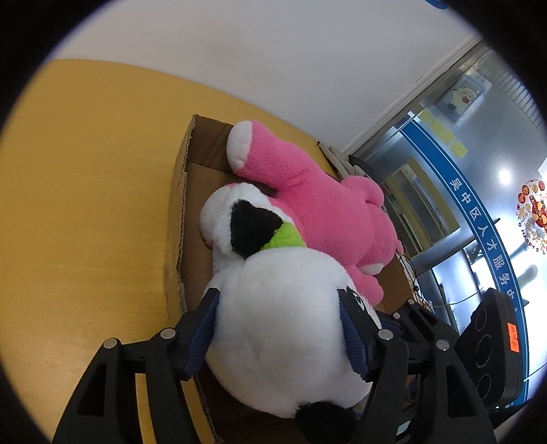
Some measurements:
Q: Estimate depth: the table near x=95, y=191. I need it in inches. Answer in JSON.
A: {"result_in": 6.8}
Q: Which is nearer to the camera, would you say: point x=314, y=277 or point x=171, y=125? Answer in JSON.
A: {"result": "point x=314, y=277"}
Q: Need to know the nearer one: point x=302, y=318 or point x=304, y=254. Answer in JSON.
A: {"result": "point x=302, y=318"}
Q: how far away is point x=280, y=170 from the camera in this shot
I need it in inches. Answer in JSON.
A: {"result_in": 9.3}
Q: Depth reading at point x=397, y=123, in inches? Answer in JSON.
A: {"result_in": 31.9}
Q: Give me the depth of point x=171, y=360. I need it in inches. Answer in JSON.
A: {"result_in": 2.5}
